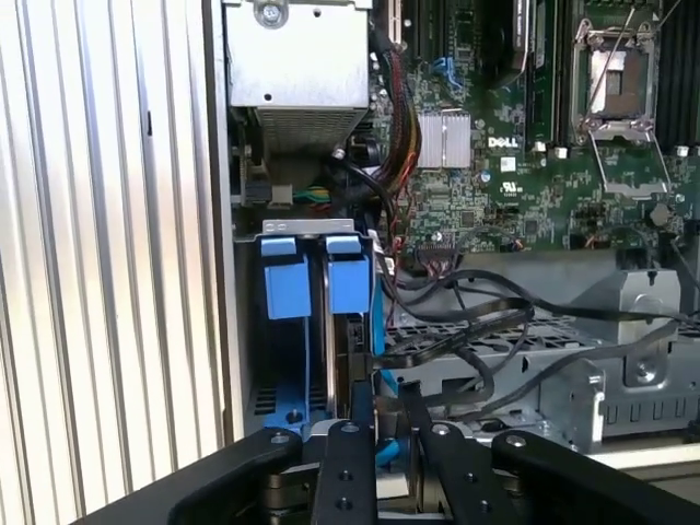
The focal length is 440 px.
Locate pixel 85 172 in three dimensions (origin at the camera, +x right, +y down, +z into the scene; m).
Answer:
(-0.200, -0.073, 0.326)

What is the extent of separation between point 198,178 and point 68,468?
255mm

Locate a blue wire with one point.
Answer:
[375,351]

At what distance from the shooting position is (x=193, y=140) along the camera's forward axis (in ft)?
1.11

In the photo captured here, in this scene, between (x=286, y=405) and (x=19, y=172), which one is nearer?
(x=286, y=405)

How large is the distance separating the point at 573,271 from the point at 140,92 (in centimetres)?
40.0

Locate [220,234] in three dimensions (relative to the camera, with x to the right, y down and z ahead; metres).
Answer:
(-0.057, -0.015, 0.192)

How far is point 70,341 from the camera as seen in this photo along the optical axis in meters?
0.34

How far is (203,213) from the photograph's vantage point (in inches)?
13.63

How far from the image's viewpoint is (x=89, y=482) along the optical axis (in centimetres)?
34.8

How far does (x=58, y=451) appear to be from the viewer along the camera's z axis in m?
0.34

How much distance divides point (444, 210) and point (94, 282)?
0.28 m

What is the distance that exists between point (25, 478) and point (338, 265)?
0.33 meters

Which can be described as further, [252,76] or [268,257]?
[268,257]

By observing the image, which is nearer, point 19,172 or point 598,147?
point 19,172

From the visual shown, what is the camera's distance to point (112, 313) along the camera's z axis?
33.9cm

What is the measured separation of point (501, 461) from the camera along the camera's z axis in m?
0.10

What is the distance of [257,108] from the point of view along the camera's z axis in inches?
7.55
